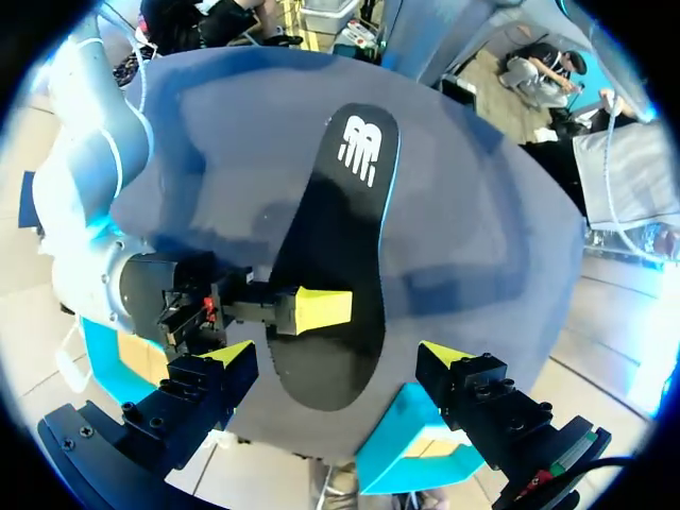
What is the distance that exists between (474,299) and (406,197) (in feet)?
0.871

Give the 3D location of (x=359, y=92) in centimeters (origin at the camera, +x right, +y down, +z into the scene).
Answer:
(4.3, -33.8, 36.2)

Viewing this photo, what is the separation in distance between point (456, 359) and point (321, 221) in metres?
0.115

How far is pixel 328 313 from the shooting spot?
0.472 feet

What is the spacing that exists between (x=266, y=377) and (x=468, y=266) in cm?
48.6

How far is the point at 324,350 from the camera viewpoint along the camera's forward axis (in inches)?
6.20

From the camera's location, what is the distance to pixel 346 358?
158 mm

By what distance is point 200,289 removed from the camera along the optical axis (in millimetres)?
125

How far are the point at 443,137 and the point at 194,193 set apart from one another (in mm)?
519

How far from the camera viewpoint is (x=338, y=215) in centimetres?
14.9

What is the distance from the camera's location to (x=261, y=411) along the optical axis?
0.426 meters

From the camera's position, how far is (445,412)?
0.066 meters

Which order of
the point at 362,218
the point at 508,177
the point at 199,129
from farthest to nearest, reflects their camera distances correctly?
the point at 508,177, the point at 199,129, the point at 362,218

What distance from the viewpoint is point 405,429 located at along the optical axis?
339 mm

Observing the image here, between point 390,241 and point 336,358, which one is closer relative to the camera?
point 336,358

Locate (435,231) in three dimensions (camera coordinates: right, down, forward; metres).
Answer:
(0.185, -0.056, 0.400)

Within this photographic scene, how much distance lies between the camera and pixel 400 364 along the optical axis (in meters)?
0.427

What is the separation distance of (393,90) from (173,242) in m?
0.559

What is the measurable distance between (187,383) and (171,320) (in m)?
0.044

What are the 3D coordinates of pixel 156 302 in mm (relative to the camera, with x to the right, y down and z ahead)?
(-126, 29, 116)

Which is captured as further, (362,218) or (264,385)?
(264,385)

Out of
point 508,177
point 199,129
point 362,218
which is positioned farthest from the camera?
point 508,177

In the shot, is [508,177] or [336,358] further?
[508,177]
